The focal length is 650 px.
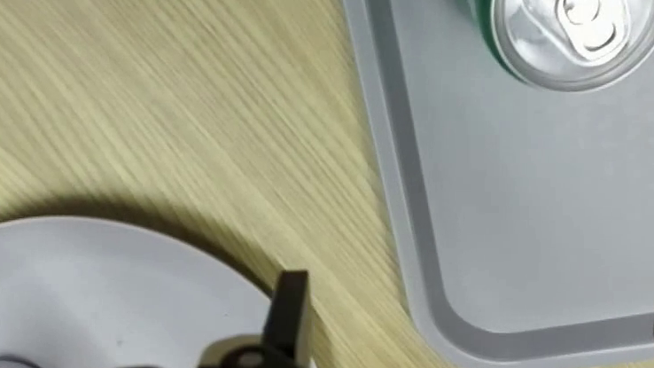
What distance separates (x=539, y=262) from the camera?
0.343 m

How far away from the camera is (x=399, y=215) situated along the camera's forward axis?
0.324 metres

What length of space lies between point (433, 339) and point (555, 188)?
0.105 m

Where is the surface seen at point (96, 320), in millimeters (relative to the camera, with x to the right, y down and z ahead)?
(-135, 80, 384)

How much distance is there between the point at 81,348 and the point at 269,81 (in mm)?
205

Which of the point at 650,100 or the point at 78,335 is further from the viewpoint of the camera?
the point at 78,335

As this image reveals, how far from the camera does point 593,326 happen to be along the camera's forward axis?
0.353 m

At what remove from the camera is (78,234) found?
0.355 m

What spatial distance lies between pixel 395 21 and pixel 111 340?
0.247 m

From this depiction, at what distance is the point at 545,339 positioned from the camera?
1.168 feet

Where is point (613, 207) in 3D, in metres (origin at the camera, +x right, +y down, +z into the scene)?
(0.148, 0.012, 0.327)

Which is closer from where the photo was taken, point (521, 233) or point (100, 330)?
point (521, 233)

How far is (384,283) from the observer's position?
36.1cm

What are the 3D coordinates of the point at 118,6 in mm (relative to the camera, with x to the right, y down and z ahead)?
(-97, -82, 314)

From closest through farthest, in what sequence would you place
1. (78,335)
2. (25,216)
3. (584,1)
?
(584,1) → (25,216) → (78,335)

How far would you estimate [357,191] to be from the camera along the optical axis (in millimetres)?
340

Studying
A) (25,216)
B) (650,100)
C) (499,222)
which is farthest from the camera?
(25,216)

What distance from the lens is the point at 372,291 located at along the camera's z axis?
36.3cm

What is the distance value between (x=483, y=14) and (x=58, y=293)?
0.955ft

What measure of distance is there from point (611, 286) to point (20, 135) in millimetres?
324

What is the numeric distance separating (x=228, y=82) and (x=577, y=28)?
179mm

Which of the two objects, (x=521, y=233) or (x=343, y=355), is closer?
(x=521, y=233)

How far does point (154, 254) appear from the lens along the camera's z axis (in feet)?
1.171
